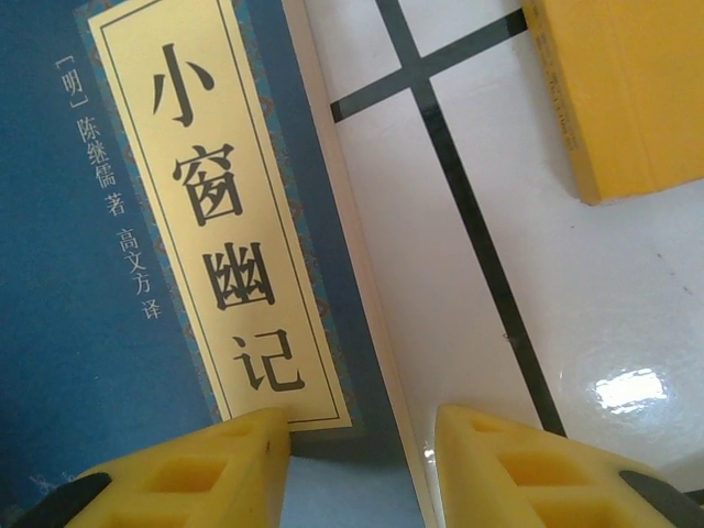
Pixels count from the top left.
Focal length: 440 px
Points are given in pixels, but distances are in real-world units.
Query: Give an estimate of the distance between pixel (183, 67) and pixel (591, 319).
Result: Just about 9.1 cm.
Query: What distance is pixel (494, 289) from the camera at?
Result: It's 8.7 cm away.
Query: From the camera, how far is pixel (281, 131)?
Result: Maybe 7.9 cm.
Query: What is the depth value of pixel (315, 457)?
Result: Its depth is about 9.2 cm.
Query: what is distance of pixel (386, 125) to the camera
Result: 8.6 cm, roughly.
